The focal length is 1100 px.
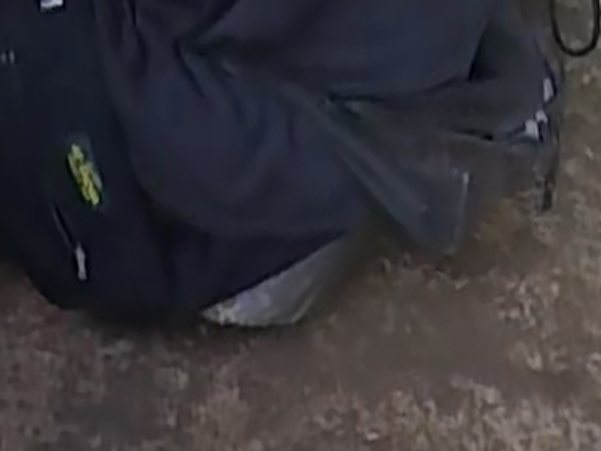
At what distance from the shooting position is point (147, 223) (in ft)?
2.18

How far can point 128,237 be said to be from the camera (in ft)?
2.20

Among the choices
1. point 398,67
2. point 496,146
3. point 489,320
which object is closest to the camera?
point 398,67

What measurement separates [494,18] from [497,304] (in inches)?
8.55

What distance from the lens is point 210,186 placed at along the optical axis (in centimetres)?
64.7

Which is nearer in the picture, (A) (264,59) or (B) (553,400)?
(A) (264,59)

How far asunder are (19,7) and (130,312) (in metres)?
0.22

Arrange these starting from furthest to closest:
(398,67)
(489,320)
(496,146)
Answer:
(489,320)
(496,146)
(398,67)

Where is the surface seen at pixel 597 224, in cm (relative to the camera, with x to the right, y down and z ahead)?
(23.8, 0.0, 86.6)

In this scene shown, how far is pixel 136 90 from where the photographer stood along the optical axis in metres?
0.63

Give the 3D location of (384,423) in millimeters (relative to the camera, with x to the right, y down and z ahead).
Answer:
(54, 128, 714)

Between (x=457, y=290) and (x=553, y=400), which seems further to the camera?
(x=457, y=290)

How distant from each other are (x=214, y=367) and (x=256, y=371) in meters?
0.03

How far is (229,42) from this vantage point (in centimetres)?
61.6

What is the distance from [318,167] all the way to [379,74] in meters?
0.08

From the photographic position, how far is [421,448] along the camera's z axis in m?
0.70

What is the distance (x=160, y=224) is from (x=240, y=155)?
0.209 feet

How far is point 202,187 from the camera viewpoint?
0.65 meters

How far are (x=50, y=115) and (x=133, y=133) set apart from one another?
0.05 metres

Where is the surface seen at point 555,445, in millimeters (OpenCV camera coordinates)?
(164, 142, 700)

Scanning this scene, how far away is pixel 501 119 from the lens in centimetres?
69.1

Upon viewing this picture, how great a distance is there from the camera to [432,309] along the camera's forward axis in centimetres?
79.7
